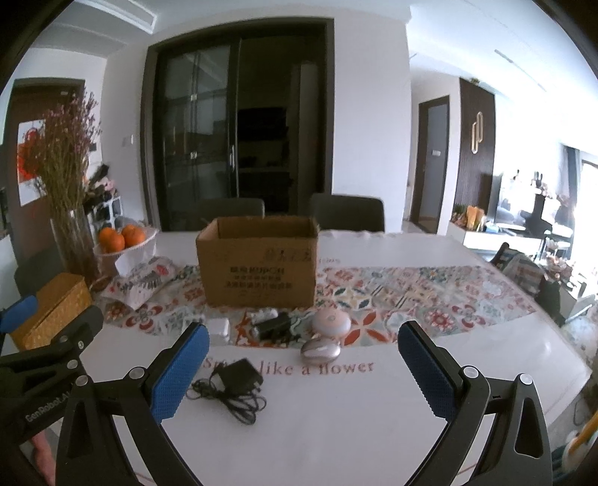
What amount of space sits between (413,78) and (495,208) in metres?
2.254

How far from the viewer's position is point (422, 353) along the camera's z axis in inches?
3.21

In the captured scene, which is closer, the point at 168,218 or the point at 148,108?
the point at 148,108

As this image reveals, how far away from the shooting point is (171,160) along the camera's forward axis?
1.587m

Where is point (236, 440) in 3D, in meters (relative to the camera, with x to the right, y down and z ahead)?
(-0.083, 0.230, 0.213)

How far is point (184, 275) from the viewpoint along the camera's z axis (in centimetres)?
57.3

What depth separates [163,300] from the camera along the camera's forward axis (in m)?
0.465

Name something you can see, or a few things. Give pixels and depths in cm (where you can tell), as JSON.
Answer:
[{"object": "tangled cord", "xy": [234, 387]}, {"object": "patterned table runner", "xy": [411, 295], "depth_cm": 50.6}, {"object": "small dark gadget", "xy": [271, 324], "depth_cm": 38.6}, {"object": "silver oval mouse", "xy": [320, 351], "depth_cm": 32.7}]

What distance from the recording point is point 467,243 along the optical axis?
219.1 centimetres

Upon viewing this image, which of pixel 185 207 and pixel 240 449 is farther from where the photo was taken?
pixel 185 207

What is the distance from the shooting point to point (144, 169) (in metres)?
1.493

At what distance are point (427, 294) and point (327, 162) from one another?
1.295 m

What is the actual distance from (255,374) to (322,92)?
1865 mm

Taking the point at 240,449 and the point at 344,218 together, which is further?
the point at 344,218

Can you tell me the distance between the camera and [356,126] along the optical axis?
142.4 centimetres

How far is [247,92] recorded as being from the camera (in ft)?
4.788

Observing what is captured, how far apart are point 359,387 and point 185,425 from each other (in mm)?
255

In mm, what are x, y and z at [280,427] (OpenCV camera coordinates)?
(-28, 218, 237)
